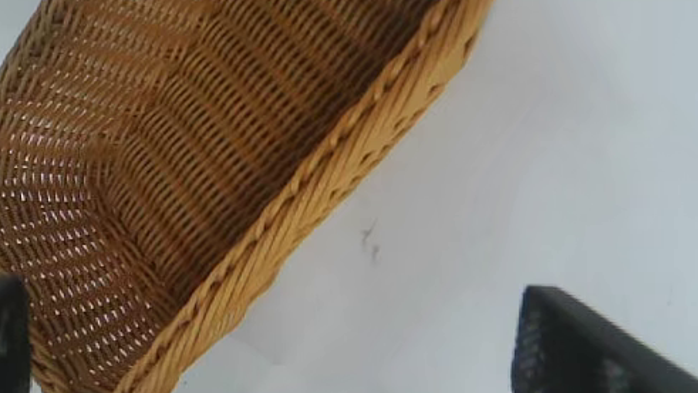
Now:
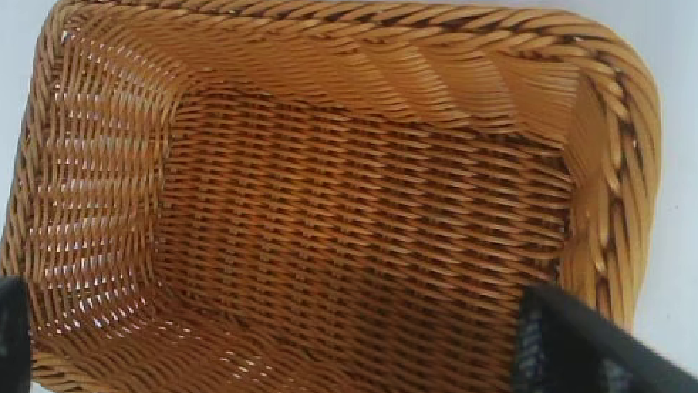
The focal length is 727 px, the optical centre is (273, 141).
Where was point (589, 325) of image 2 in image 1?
on the gripper
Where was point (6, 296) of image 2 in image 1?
on the gripper
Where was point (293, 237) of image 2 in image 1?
hidden
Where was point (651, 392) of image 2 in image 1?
on the gripper
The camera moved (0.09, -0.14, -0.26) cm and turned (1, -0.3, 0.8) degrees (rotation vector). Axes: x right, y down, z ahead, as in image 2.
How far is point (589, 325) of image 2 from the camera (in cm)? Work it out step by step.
In image 1: it moves with the camera, so can't triangulate
Depth by eye: about 10.3 cm
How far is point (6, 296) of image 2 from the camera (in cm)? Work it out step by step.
In image 1: it moves with the camera, so can't triangulate
Depth by eye: about 11.0 cm
